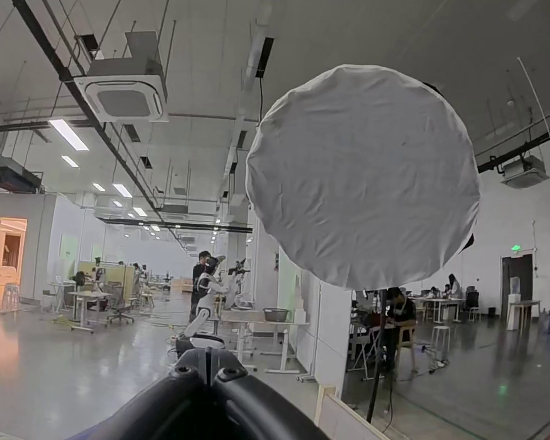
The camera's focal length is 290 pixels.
camera range to pixel (328, 219) (feet): 3.4
which nearer pixel (364, 9) or pixel (388, 429): pixel (388, 429)
camera depth of pixel (154, 92) (feet): 9.2
depth to pixel (357, 343) (feet): 12.0
depth of pixel (28, 323) (feet): 12.0
dist pixel (364, 9) to pixel (328, 219) (feet): 14.4
